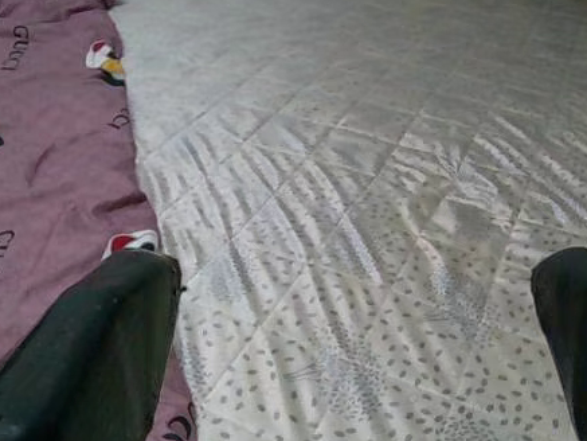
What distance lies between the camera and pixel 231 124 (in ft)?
2.680

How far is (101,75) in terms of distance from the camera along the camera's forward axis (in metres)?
0.884

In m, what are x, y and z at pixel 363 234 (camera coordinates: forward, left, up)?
(0.637, -0.082, -0.017)

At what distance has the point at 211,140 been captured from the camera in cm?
78.3

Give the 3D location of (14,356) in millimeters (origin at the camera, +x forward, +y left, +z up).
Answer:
(65, 33, -16)

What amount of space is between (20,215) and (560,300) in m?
0.630

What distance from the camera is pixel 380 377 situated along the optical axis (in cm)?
48.9

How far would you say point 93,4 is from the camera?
106.5cm

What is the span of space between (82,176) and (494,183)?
1.721 feet

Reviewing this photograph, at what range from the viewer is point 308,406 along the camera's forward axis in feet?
1.529

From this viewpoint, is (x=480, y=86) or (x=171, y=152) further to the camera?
(x=480, y=86)

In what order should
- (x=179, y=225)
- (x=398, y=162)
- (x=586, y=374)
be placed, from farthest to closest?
(x=398, y=162), (x=179, y=225), (x=586, y=374)

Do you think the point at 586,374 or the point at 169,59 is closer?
the point at 586,374

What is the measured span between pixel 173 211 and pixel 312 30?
60.9 centimetres

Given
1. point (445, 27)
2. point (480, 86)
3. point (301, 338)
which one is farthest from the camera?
point (445, 27)

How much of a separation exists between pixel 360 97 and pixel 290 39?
0.256 metres

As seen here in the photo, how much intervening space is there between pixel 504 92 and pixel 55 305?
0.971 m

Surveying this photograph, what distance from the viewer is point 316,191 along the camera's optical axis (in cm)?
69.6

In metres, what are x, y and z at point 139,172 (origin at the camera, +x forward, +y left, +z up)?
(0.718, 0.199, 0.061)

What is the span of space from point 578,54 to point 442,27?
277 mm

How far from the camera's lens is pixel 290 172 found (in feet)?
2.388

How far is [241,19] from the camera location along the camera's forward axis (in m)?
1.137

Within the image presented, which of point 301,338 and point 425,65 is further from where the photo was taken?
point 425,65
